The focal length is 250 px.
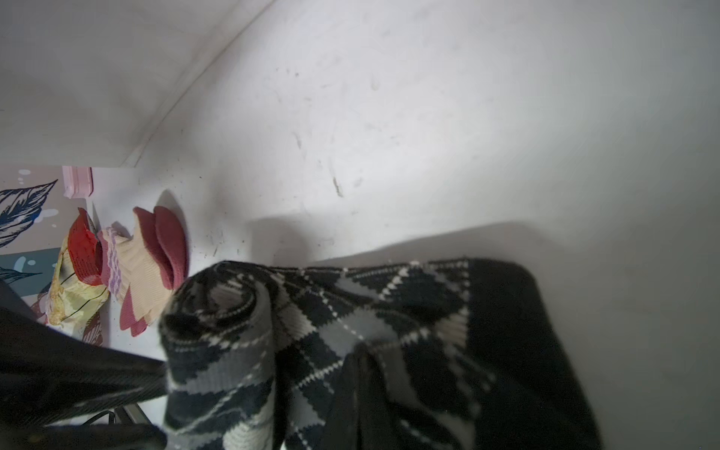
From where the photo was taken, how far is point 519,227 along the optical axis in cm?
6.5

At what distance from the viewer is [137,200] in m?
0.288

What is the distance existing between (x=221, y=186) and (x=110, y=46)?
0.078 meters

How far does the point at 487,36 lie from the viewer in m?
0.065

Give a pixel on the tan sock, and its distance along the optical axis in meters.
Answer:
(143,272), 0.262 meters

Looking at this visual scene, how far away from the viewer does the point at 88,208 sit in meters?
0.523

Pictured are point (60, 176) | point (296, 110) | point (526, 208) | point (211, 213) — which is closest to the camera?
point (526, 208)

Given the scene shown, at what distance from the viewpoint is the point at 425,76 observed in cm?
7.4

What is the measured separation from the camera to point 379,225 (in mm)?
89

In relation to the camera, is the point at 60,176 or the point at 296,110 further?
the point at 60,176

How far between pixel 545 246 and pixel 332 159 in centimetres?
7.3

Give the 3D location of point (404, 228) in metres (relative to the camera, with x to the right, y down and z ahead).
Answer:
(0.015, 0.002, 0.084)

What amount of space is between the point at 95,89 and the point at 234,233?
116 millimetres

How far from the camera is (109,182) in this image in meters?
0.377

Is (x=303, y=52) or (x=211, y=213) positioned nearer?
(x=303, y=52)

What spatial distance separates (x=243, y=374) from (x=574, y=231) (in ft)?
0.336

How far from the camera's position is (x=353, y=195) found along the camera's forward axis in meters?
0.094

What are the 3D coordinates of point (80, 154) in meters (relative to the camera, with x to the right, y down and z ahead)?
(-0.258, -0.058, 0.233)
